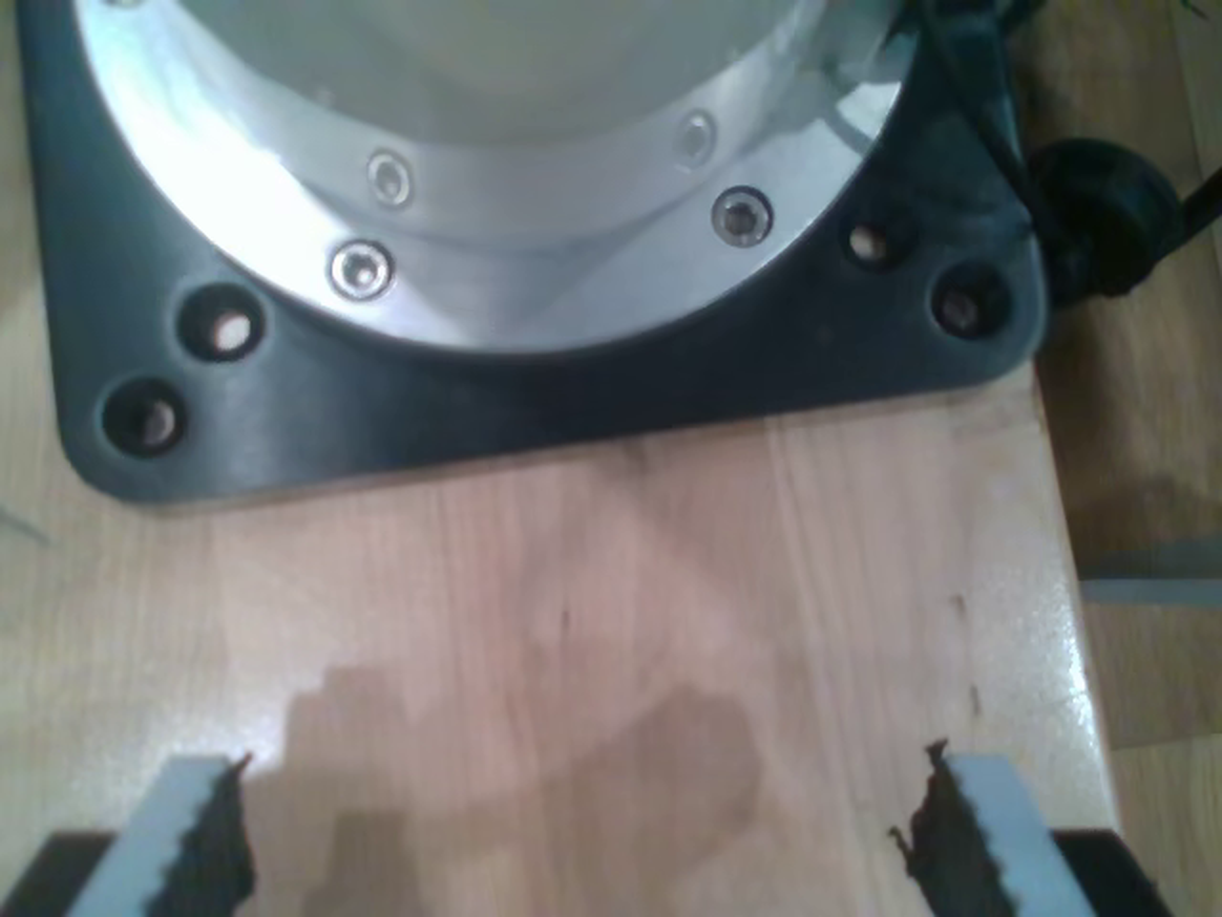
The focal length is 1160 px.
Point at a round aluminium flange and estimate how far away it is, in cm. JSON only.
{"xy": [533, 213], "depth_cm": 11.7}
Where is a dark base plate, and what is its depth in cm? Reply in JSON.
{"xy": [573, 411], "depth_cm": 16.1}
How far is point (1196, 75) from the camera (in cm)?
97.7
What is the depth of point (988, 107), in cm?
18.0
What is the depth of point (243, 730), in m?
0.17
